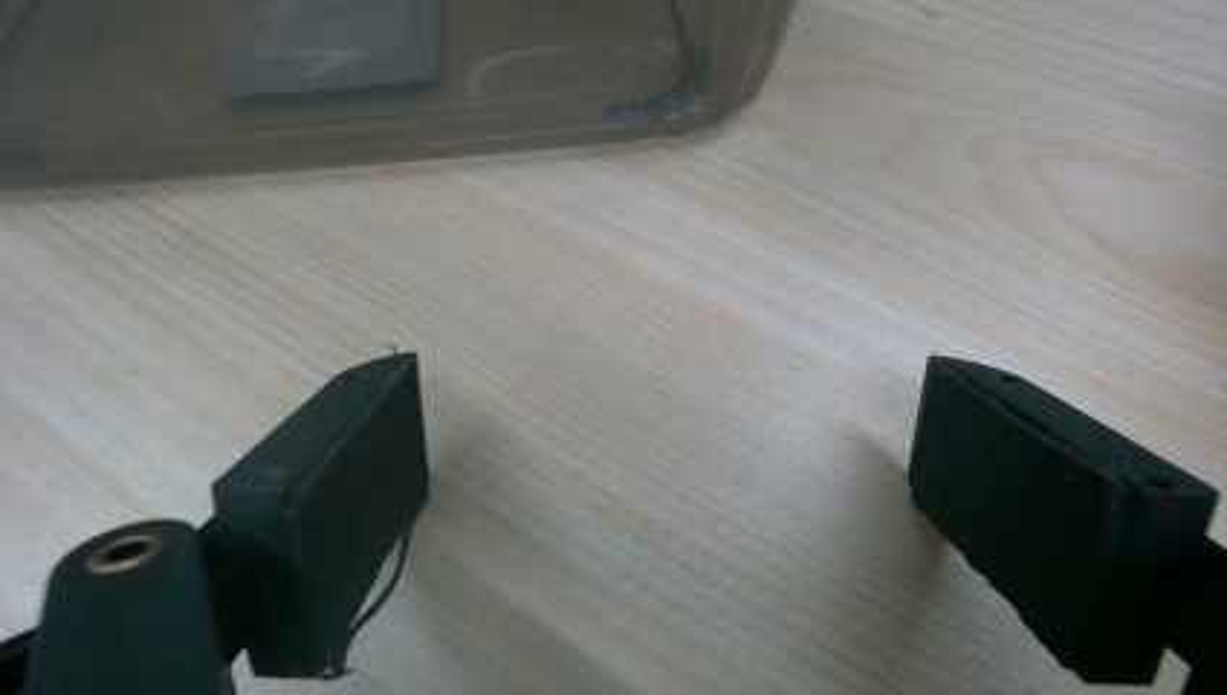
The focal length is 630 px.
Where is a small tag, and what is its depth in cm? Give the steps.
Pixel: (308, 44)
Endpoints: (230, 47), (438, 47)
Apparent span = 438 - 230 = 208 px
True span ~ 5.2 cm
Distance from the camera = focal length * true span / apparent span = 630 * 5.2 / 208 = 15.8 cm
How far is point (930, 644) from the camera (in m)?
0.091
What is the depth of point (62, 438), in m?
0.108
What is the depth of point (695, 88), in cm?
14.8
